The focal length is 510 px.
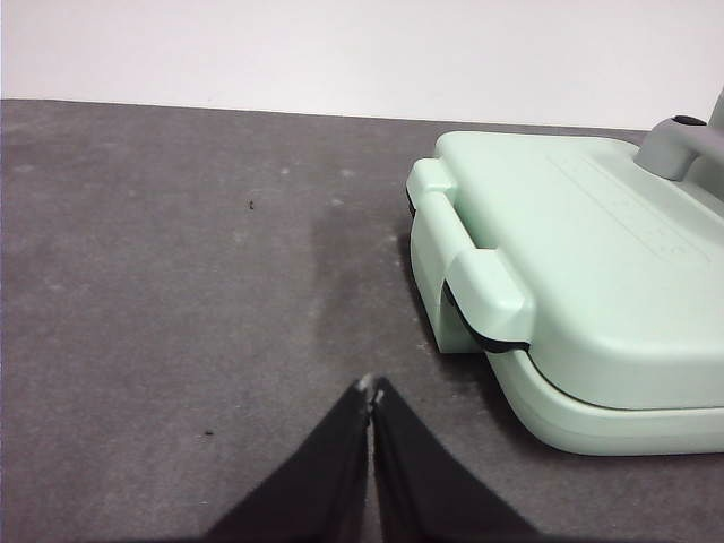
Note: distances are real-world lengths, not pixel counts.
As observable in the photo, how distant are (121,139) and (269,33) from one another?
216 mm

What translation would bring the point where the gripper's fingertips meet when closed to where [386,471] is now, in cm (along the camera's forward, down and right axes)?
(-2.8, 0.7, 0.2)

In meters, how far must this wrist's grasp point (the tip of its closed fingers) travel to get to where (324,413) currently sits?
0.151

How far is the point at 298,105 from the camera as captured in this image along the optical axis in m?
0.672

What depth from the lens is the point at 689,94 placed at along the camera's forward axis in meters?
0.736

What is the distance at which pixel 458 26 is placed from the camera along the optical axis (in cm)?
64.4

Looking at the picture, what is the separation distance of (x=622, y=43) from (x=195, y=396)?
0.698 m

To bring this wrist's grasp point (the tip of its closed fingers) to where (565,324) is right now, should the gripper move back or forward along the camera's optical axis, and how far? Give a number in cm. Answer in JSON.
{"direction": "forward", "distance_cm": 8.6}

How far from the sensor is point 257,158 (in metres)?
0.539

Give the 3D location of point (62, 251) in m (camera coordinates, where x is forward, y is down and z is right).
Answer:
(0.364, -0.014, -0.217)

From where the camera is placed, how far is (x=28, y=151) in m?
0.502

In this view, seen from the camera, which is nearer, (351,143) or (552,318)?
(552,318)

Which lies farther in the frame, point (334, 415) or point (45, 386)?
point (45, 386)

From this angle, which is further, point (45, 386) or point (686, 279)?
point (45, 386)

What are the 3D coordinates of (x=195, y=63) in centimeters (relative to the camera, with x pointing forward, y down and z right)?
(62.7, -25.3, -21.3)

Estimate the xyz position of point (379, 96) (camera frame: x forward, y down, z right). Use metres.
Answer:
(0.680, -0.232, 0.012)

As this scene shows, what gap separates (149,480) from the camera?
22.6 centimetres

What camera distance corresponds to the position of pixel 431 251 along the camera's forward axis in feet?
0.982

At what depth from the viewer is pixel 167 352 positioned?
11.48 inches

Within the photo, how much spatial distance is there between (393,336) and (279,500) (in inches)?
9.78

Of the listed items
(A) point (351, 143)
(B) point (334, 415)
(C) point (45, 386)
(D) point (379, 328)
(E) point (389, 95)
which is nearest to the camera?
(B) point (334, 415)

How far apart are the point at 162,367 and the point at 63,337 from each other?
0.063 metres

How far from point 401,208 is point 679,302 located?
281 mm

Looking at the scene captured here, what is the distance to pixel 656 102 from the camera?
2.416 ft

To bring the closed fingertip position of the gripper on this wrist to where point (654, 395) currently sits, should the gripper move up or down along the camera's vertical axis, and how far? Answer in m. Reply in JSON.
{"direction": "down", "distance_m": 0.020}

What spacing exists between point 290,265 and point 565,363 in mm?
221

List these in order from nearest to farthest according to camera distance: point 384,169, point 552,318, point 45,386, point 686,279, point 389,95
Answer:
1. point 552,318
2. point 686,279
3. point 45,386
4. point 384,169
5. point 389,95
